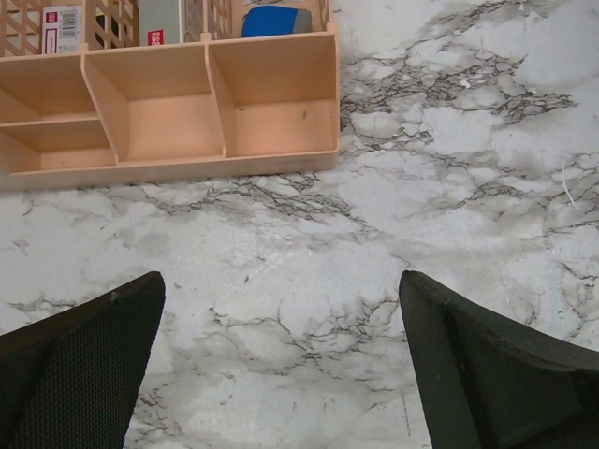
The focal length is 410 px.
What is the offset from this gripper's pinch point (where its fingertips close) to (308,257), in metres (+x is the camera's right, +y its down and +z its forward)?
(0.014, 0.006, 0.172)

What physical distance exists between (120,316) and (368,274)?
0.230 m

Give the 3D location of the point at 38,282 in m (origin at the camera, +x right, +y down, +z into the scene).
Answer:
(-0.212, 0.048, 0.327)

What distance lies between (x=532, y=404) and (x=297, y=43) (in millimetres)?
245

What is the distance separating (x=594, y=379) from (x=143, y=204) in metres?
0.329

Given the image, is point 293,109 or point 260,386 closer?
point 260,386

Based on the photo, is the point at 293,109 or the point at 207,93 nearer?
the point at 207,93

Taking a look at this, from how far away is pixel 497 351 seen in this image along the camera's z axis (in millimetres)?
78

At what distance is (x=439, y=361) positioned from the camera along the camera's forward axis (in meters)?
0.110

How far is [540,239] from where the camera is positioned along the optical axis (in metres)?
0.314

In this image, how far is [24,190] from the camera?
339 millimetres

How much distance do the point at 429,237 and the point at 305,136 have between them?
0.421ft

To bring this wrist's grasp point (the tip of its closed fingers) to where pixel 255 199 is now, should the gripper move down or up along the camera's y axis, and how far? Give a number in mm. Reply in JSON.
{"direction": "up", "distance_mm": 40}

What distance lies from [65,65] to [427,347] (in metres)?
0.284

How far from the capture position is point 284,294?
1.040ft

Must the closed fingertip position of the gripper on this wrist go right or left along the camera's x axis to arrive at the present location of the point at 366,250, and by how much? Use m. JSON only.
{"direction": "right", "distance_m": 0.059}

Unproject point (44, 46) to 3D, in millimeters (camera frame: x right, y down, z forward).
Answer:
(-213, -149, 338)

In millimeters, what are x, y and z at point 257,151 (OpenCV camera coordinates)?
(-34, -60, 334)

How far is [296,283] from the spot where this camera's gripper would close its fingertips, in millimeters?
171

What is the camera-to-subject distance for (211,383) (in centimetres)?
30.9

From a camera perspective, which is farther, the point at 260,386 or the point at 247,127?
the point at 247,127

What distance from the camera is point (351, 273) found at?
0.317m

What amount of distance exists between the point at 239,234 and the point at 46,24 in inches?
9.51

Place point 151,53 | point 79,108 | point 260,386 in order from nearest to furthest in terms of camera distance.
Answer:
point 151,53
point 260,386
point 79,108

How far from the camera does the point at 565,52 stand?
33.8 centimetres

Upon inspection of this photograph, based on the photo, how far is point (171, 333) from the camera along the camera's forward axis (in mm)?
316

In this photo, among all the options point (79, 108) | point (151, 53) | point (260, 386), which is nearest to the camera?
point (151, 53)
